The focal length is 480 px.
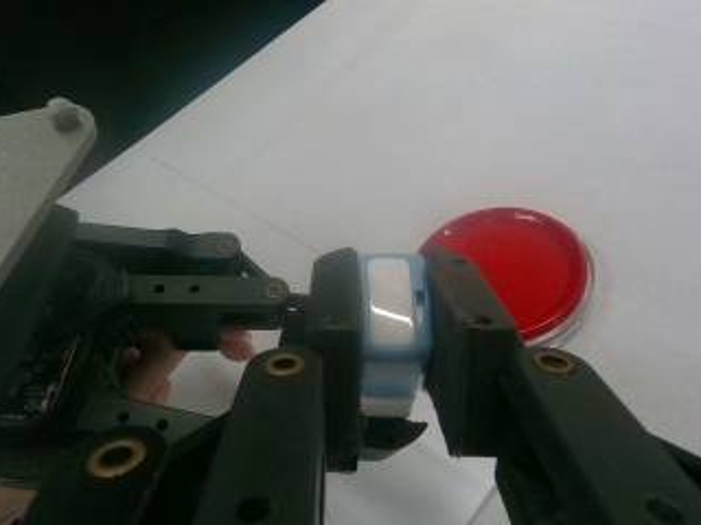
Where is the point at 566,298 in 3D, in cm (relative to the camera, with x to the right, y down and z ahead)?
(8.7, 1.5, 19.1)

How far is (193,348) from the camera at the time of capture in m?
0.165

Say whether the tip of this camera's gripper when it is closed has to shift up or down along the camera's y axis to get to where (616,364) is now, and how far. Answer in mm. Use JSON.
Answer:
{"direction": "down", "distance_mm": 33}

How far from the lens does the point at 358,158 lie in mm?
326

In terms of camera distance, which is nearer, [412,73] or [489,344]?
[489,344]

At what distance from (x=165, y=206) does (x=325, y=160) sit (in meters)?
0.133

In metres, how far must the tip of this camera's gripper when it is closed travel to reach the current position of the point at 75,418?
0.083

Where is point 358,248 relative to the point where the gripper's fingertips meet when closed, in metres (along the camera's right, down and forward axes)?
(-0.004, -0.014, 0.159)

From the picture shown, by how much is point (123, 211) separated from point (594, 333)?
0.350 meters

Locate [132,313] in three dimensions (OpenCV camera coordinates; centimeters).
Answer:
(-6.3, 1.5, 13.7)

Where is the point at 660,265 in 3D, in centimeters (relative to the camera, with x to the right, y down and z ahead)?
(13.2, 0.1, 20.2)

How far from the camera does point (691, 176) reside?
226mm

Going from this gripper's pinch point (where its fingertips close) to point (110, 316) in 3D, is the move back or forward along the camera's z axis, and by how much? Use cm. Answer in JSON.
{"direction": "forward", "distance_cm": 1.9}

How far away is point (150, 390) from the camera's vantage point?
0.172 meters

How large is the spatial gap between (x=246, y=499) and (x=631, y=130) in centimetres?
28.5

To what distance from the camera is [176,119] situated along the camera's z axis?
0.469 metres

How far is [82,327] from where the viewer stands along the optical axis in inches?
4.89

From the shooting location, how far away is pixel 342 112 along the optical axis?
14.68 inches

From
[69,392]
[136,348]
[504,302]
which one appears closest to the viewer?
[69,392]

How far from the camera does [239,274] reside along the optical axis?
15.3cm

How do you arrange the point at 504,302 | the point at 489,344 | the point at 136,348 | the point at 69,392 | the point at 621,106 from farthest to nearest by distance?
1. the point at 621,106
2. the point at 504,302
3. the point at 136,348
4. the point at 69,392
5. the point at 489,344

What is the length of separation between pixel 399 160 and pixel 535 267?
5.20 inches

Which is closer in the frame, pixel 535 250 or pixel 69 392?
pixel 69 392

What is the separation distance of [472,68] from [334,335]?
1.100 ft

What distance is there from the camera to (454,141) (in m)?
0.304

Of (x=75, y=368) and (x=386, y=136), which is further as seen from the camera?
(x=386, y=136)

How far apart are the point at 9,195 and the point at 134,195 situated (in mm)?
337
